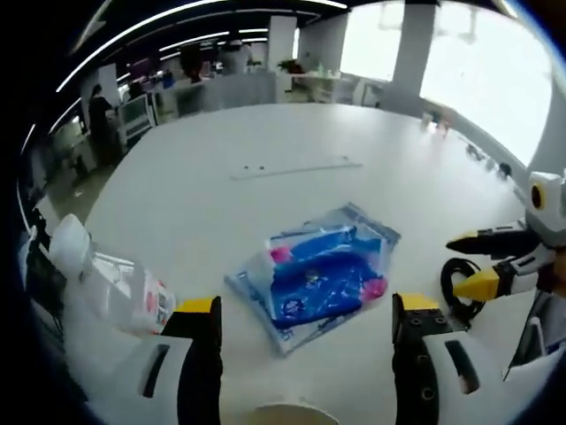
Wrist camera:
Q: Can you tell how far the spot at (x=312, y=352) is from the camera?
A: 6.3 inches
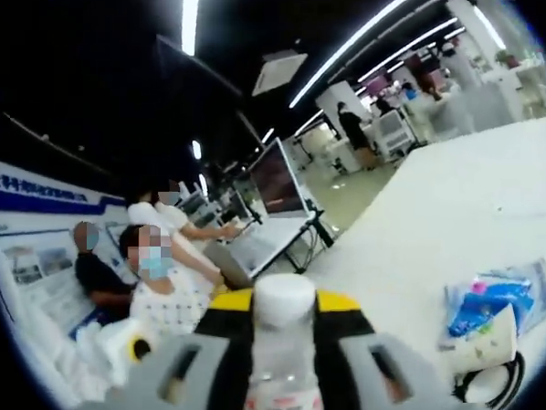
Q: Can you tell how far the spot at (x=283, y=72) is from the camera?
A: 106.2 inches
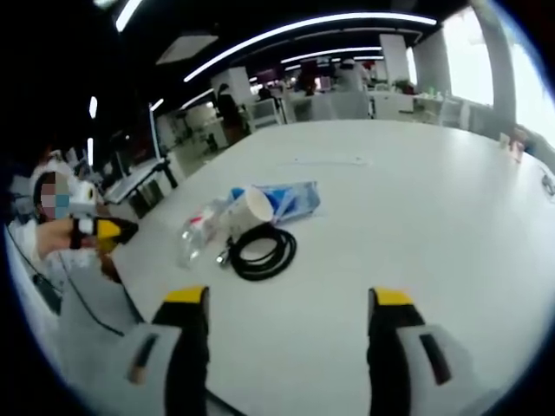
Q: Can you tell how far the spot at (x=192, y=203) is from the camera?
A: 20.6 inches
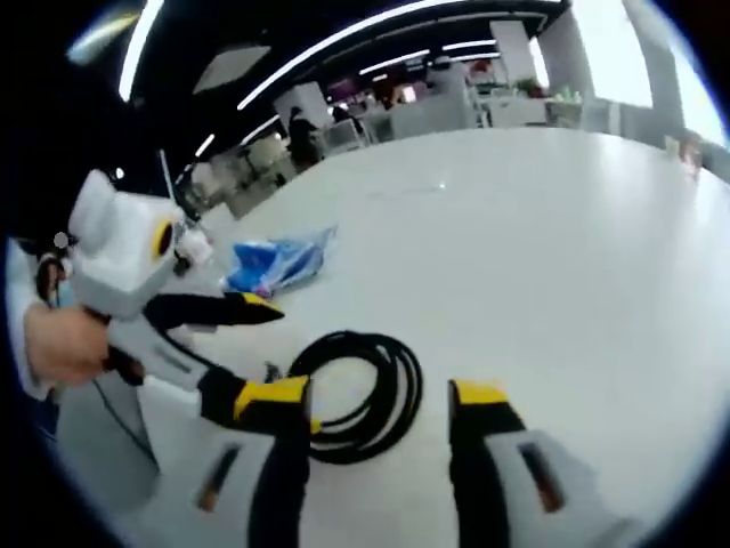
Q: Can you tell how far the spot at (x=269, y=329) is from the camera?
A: 9.9 inches
